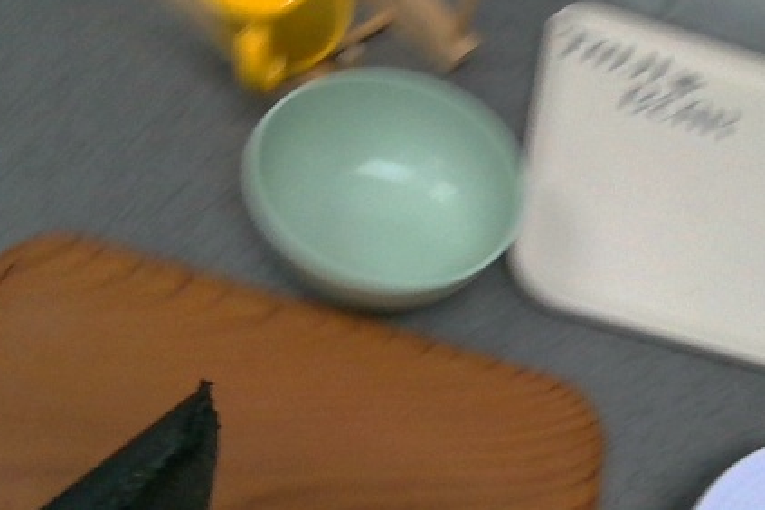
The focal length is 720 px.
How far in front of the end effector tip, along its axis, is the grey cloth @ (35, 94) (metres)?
0.33 metres
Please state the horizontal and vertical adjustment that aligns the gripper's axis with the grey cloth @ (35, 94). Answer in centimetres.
Left: 24 centimetres and down: 4 centimetres
